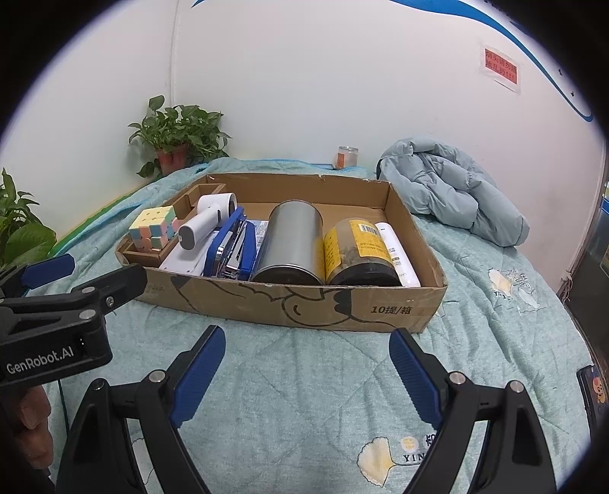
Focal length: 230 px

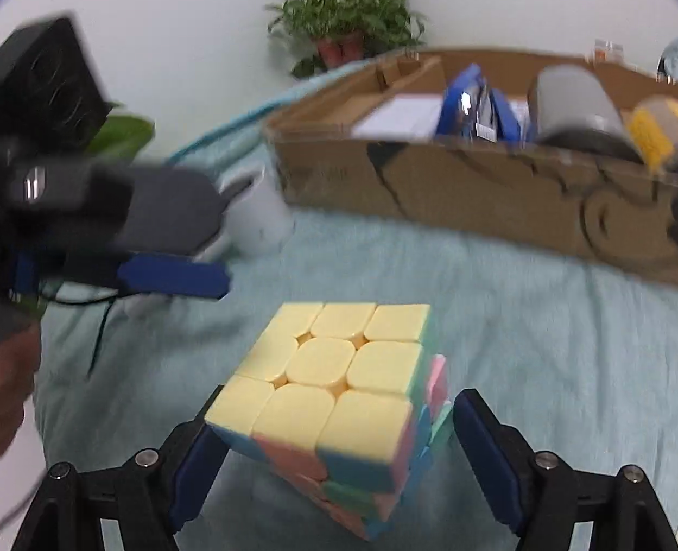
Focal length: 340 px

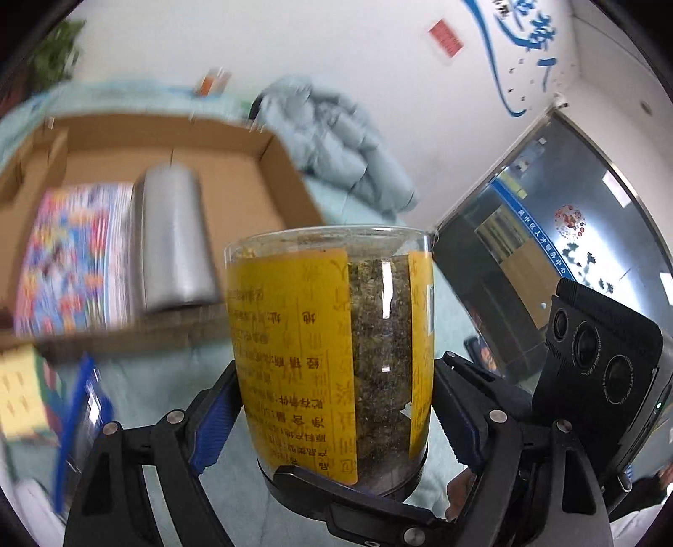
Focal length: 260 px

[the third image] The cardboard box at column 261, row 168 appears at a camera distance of 42.9 centimeters.
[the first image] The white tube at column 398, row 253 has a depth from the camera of 31.8 centimeters.
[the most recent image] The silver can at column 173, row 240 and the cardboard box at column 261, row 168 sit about 31.9 centimeters from each other.
